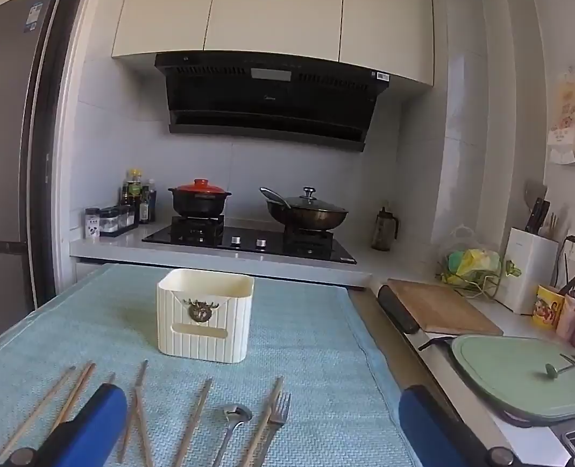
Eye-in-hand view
The wooden cutting board at pixel <439, 311> is further than the metal spoon at pixel <221, 448> by how much?
Around 36.9 cm

I'm wondering how far the metal fork at pixel <264, 448> is from the green lidded pan at pixel <531, 379>.
Around 46.5 cm

How far is the surface at <56, 410> from me, looking through this camera?
Around 32.2 cm

If I'm looking through this camera, how far away is the surface at <426, 450>?
Around 7.9 cm

Looking at this photo, what's the depth of the surface at <198, 324>?
Around 51.1 cm

dist the metal spoon at pixel <221, 448> to the wooden cutting board at pixel <439, 311>?
Around 56.9 cm

How far is the surface at <56, 410> from the surface at <176, 383>?
Around 19.3 cm

